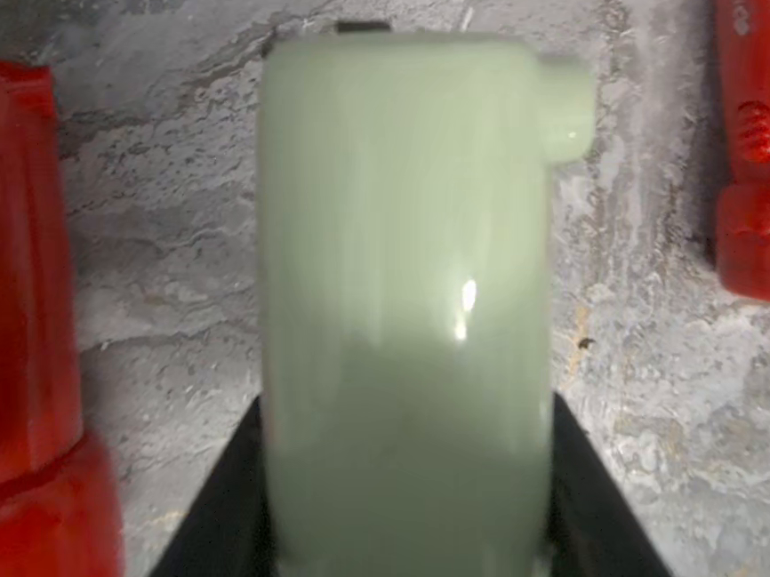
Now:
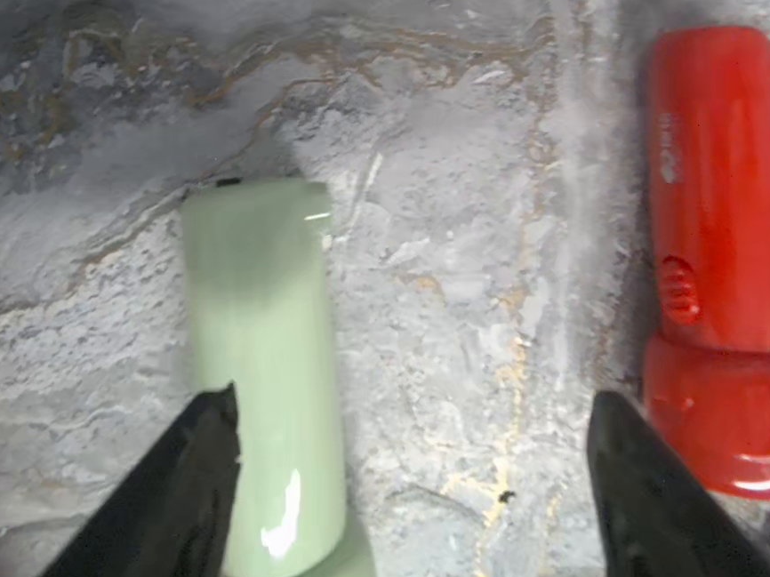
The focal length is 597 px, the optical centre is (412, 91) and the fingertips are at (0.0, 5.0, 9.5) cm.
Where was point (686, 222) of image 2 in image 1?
[762, 67]
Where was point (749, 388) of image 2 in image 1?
out of view
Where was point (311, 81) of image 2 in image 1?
out of view
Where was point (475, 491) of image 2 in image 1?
[557, 336]
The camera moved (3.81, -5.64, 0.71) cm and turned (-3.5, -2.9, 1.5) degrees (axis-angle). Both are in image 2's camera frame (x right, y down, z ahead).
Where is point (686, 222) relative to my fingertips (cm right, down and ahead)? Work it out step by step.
Match in image 1: (762, 67)
Lens distortion: small
With the camera's turn undone = (762, 67) rotated by (3.5, 2.9, -1.5) degrees = (804, 19)
Disparity in y = 19 - 222 = -203 px
Pixels from centre = 19 - 91 = -72 px
Depth = (focal length × move down - pixels from centre × move ahead) / disparity = (597 × (-5.64) - (-72) × 0.71) / (-203) = (-3367.08 - (-51.12)) / (-203) = -3315.96 / (-203) = 16.3 cm
Right of the camera ≈ 7.5 cm
Down from the camera ≈ 3.4 cm
From the fingertips = (right, down, depth) - fingertips = (7.5, 3.4, 16.3) - (0.0, 5.0, 9.5) = (7.5, -1.6, 6.8) cm
Between the fingers? no
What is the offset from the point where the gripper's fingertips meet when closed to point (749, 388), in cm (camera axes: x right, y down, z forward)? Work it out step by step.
Match in image 1: out of view, so can't triangulate
Depth by eye ≈ 16.2 cm
Right of the camera ≈ 9.2 cm
Down from the camera ≈ 7.6 cm
From the fingertips = (right, down, depth) - fingertips = (9.2, 7.6, 16.2) - (0.0, 5.0, 9.5) = (9.2, 2.6, 6.7) cm
Between the fingers? no
